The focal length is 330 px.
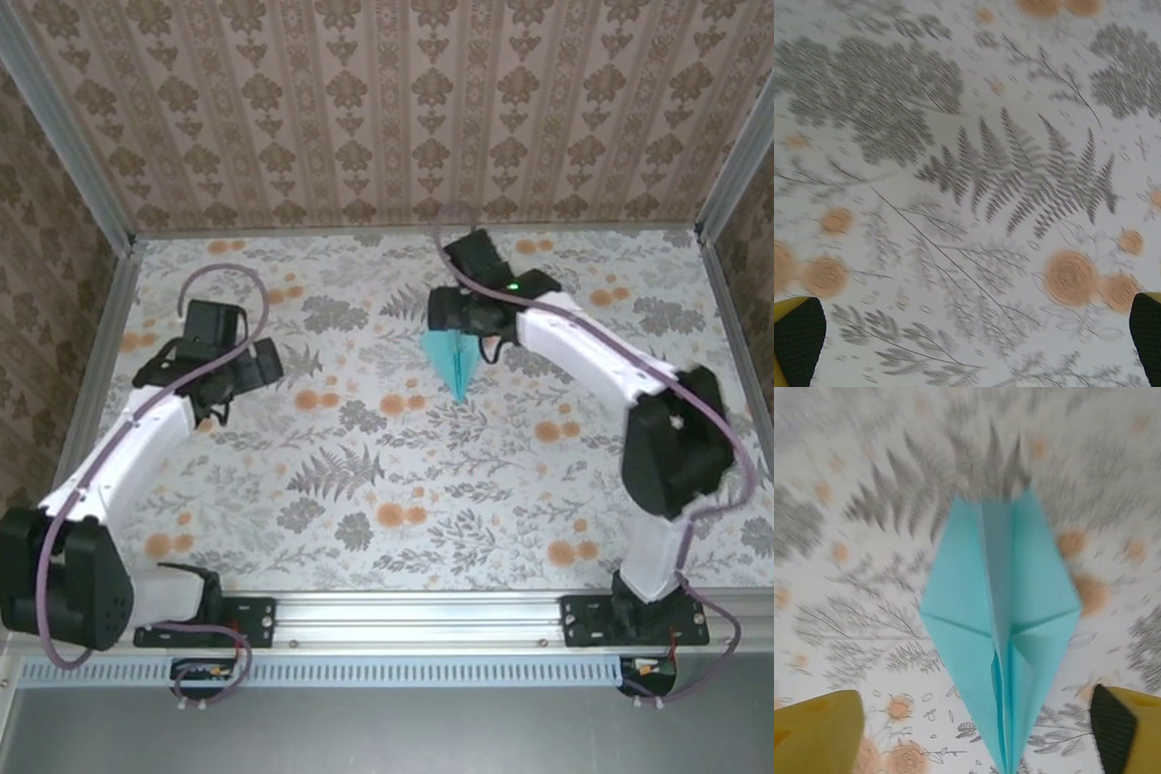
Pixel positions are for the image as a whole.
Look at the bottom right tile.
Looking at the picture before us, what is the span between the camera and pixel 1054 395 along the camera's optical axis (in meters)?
0.257

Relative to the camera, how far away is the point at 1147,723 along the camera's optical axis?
67 mm

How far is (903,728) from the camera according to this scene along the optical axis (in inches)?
9.34

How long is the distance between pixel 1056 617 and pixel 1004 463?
12.7 cm

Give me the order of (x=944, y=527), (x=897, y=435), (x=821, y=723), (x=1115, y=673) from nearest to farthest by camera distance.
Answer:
(x=821, y=723) → (x=1115, y=673) → (x=944, y=527) → (x=897, y=435)

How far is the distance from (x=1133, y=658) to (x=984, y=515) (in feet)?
0.468

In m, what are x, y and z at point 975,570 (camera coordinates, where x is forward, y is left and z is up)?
(0.244, -0.006, 0.007)

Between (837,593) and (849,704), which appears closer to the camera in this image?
(849,704)

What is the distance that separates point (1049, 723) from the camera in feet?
0.723

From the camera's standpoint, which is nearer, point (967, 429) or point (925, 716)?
point (925, 716)

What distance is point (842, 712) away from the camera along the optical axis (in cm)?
8.0

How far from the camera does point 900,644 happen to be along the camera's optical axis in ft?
0.813

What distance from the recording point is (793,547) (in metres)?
0.278

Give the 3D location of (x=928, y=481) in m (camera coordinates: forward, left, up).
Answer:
(0.265, 0.031, 0.081)

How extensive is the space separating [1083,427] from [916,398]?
0.143 meters

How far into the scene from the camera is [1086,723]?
216 millimetres

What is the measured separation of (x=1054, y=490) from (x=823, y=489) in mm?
195
